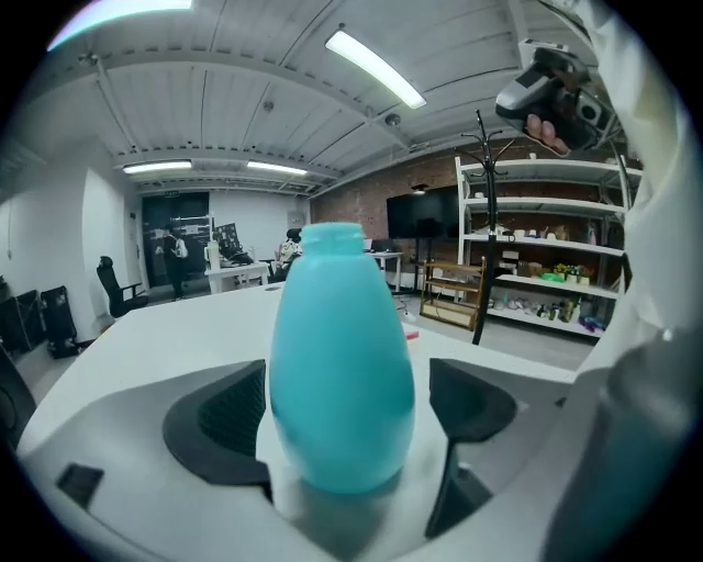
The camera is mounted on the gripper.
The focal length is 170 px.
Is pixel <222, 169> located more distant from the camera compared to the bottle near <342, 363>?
yes
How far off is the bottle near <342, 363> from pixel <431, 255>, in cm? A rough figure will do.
roughly 311 centimetres
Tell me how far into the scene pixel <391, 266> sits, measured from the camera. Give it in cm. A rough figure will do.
roughly 341 centimetres
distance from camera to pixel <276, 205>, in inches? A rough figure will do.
roughly 188 inches
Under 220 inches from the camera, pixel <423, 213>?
yes
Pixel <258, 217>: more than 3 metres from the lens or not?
yes
